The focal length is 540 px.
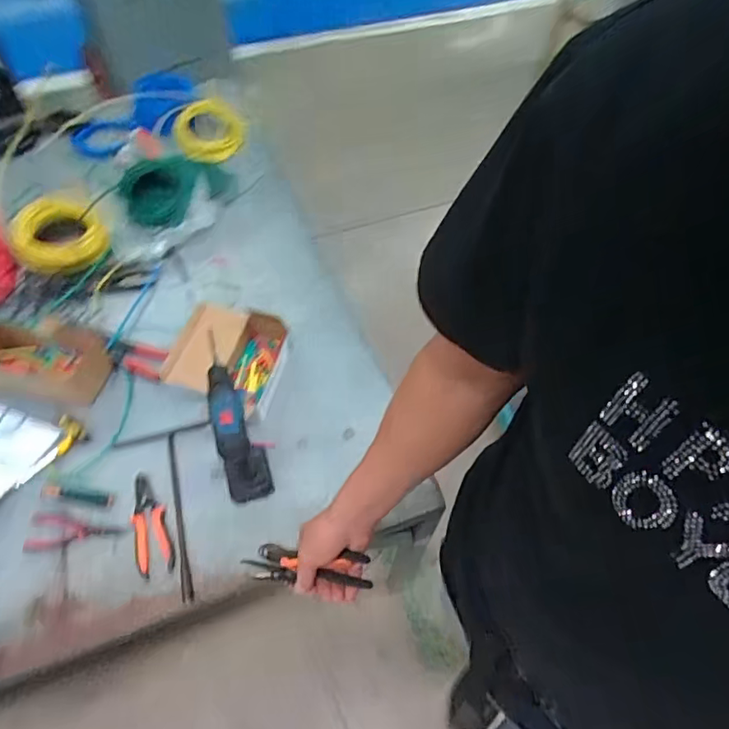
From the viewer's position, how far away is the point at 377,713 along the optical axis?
1.250 meters

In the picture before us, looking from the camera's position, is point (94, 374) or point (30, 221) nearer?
point (94, 374)

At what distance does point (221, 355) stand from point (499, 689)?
0.722 metres

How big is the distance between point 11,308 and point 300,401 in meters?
0.613

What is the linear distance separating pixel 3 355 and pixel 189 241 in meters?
0.459

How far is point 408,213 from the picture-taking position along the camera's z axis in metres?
2.317

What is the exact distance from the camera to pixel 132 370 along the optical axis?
3.315 ft

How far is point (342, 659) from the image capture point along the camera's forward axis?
1.301 meters

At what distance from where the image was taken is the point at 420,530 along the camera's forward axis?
950mm

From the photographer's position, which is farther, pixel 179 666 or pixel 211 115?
pixel 211 115

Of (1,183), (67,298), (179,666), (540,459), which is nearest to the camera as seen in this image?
(540,459)

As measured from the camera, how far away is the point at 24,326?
3.421 ft

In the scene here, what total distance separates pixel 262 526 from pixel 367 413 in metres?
0.270

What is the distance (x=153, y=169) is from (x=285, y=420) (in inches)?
27.70

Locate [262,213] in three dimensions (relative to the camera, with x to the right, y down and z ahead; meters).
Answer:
(-0.264, -0.389, 1.379)

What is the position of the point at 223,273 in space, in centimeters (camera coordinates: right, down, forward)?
(-31.7, -20.4, 120.4)

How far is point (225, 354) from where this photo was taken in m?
1.014

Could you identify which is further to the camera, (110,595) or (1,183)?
(1,183)

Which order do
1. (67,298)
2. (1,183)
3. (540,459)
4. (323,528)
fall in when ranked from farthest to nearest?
1. (1,183)
2. (67,298)
3. (323,528)
4. (540,459)

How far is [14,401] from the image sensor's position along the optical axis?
96.9 centimetres

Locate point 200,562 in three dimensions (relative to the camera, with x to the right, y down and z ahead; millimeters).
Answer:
(-257, 310, 839)

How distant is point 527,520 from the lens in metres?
0.384

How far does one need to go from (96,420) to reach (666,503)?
37.19 inches
